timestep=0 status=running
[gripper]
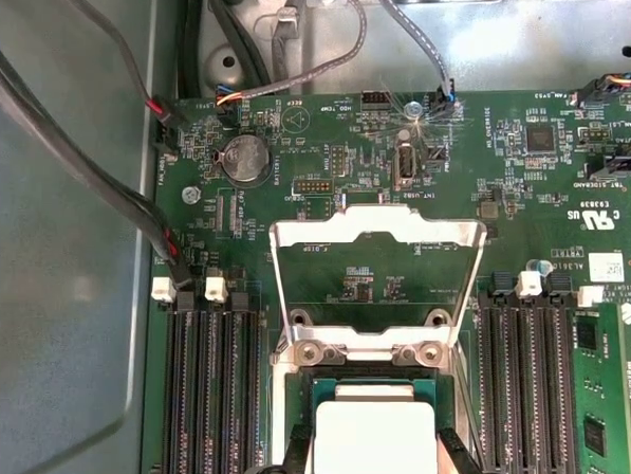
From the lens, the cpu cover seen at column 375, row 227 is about 117 millimeters away.
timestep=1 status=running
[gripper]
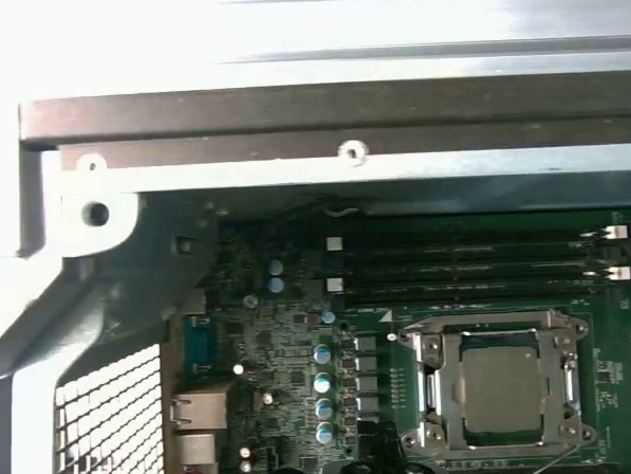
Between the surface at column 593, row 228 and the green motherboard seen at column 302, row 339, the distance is 166 millimeters.
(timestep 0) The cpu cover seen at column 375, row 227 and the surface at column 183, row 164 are 103 millimeters apart.
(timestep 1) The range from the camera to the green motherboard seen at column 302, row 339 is 223 millimeters.
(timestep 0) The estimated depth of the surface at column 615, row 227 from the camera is 164 millimeters.
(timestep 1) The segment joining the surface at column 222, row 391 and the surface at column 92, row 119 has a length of 150 millimeters.
